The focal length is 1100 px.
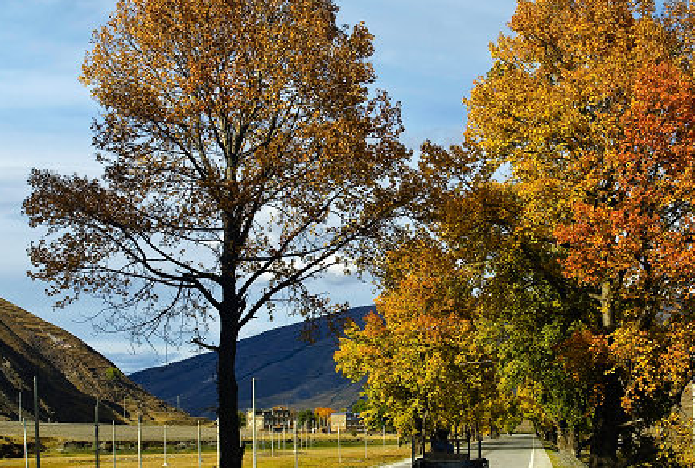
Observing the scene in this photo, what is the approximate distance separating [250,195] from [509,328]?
36.5 ft

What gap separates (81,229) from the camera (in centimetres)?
3382

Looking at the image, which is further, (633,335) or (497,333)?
(497,333)

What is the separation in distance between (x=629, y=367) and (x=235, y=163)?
13.9 metres

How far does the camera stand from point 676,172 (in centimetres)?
3174

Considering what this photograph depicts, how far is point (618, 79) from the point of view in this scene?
33.4m

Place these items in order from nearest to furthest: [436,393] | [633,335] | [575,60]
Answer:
[633,335]
[575,60]
[436,393]

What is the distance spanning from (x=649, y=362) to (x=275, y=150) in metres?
12.8

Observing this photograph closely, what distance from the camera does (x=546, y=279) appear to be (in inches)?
1484

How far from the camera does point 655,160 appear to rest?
3194 cm

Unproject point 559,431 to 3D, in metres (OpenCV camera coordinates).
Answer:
(13.05, 12.22, 67.31)

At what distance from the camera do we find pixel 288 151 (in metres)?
34.6

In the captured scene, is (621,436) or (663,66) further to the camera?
(621,436)

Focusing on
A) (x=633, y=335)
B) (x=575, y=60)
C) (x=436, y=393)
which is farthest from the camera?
(x=436, y=393)

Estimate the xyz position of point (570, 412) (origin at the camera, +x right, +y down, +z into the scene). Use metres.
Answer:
(8.32, 6.67, 40.70)

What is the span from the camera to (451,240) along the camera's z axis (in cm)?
3715

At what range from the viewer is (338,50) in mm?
35114

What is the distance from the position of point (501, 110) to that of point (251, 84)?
8.53m

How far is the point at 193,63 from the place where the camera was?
33.5 m

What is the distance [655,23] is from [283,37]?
1212cm

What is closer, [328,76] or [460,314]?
[328,76]

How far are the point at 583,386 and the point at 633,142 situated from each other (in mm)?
9600

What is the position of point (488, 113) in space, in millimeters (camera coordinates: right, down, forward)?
(4733, -4057, 37031)
